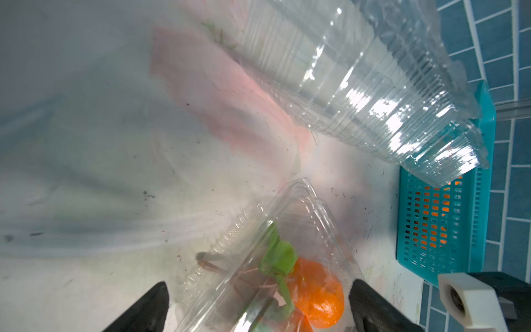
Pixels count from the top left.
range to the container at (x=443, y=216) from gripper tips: 15.5 inches.
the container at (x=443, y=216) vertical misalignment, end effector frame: Down by 4.6 inches.
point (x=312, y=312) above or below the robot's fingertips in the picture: Below.
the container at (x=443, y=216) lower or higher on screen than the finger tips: Higher.
